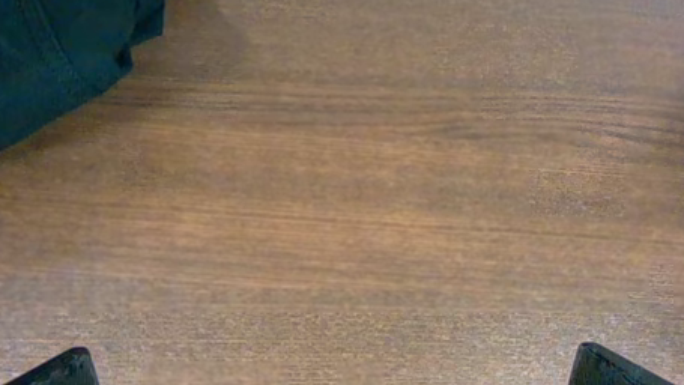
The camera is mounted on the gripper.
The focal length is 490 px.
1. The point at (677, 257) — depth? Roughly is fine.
about 30 cm
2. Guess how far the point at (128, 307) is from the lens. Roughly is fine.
about 26 cm
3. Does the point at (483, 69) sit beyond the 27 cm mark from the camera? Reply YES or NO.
YES
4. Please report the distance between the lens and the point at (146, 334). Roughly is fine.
about 26 cm
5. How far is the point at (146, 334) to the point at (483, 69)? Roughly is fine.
about 27 cm
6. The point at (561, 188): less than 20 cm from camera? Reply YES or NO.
NO
